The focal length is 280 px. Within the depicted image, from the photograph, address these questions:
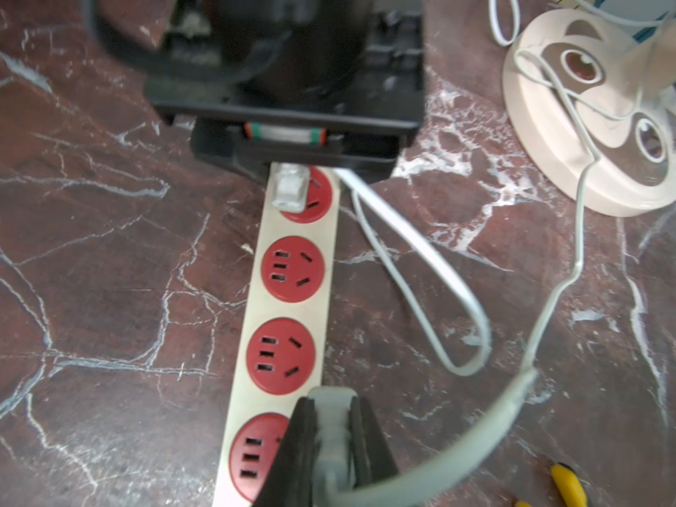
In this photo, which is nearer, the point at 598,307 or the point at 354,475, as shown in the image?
the point at 354,475

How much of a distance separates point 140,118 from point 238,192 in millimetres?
85

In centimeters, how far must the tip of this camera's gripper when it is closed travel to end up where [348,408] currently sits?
0.8

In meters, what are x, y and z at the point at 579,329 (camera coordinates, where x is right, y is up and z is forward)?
(0.203, -0.060, 0.245)

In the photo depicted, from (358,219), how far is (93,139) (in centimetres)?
18.8

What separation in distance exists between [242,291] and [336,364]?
0.08m

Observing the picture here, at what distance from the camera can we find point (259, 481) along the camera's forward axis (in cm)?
13.6

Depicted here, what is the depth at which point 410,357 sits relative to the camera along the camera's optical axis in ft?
0.67

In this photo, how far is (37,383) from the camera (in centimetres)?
15.1

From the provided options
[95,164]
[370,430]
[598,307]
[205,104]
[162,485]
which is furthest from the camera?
[598,307]

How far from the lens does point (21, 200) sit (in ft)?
0.55

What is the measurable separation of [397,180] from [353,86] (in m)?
0.14

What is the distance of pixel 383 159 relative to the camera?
11.8 centimetres

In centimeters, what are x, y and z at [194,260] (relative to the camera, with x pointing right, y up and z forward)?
(-9.4, -0.4, 18.4)

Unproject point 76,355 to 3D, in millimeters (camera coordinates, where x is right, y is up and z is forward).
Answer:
(-148, -54, 158)

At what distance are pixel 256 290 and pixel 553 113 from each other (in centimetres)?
29.9

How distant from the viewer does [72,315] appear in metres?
0.16

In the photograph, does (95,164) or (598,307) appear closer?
(95,164)

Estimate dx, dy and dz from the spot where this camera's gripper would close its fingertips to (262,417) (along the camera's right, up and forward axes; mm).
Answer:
(-37, -27, 48)

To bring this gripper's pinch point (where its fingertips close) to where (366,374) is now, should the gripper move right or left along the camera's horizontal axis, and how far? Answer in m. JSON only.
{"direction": "right", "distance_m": 0.021}

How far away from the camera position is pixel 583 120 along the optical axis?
0.869 ft

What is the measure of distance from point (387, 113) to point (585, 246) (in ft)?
0.90

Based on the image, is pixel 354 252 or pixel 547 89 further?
pixel 547 89

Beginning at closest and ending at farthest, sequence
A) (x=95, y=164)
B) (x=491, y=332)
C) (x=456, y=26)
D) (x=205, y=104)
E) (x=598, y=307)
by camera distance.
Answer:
(x=205, y=104) < (x=95, y=164) < (x=491, y=332) < (x=598, y=307) < (x=456, y=26)

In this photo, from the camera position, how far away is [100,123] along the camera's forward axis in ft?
0.62

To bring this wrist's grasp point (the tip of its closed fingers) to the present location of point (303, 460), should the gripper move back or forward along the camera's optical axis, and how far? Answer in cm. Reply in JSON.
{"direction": "back", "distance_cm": 2.8}

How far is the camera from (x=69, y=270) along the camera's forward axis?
166 millimetres
